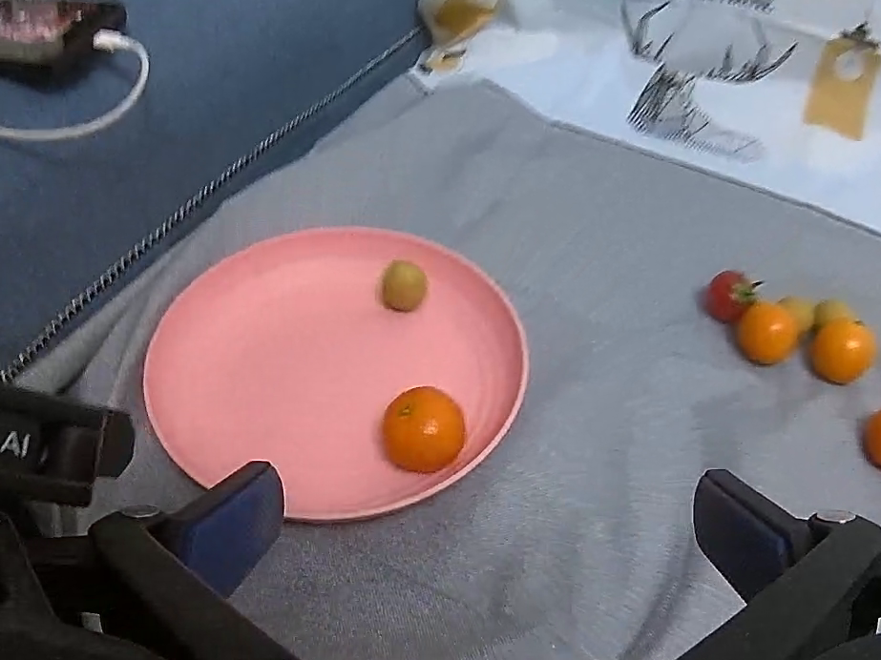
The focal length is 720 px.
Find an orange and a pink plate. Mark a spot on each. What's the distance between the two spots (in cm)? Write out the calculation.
Orange: at (424, 428), depth ≈ 32.1 cm
Pink plate: at (268, 374), depth ≈ 36.7 cm
Offset across the image ≈ 9.0 cm
Depth offset = 36.7 − 32.1 = 4.6 cm
Distance = √(offset across the image² + depth offset²) = √(9.0² + 4.6²) = 10.1 cm
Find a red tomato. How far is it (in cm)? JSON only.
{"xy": [728, 294], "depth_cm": 42.1}
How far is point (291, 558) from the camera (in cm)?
29.7
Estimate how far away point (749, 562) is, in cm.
11.0
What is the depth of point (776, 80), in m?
0.61
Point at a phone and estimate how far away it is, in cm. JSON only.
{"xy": [15, 28], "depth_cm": 32.1}
